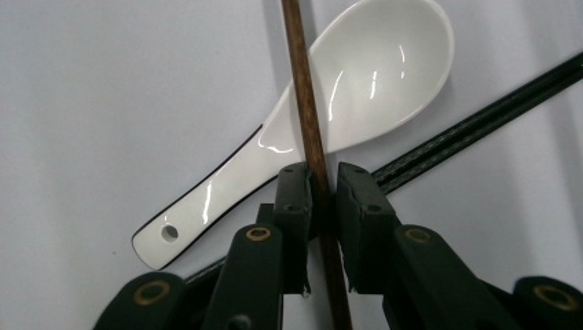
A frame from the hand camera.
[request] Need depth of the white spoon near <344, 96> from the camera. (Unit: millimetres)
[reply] Around 99 mm.
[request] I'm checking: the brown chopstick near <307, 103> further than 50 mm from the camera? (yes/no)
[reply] Yes.
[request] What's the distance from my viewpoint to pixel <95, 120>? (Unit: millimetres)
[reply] I'd estimate 110 mm.
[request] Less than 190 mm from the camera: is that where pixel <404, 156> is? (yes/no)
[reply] Yes.
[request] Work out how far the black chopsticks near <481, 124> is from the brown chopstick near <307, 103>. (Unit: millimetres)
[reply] Around 67 mm, point to point.
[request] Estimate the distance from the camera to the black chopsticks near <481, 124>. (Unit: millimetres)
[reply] Estimated at 111 mm.
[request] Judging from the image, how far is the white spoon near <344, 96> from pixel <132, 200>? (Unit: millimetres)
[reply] Around 85 mm, point to point.
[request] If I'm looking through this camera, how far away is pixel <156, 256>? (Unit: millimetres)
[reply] Roughly 106 mm.
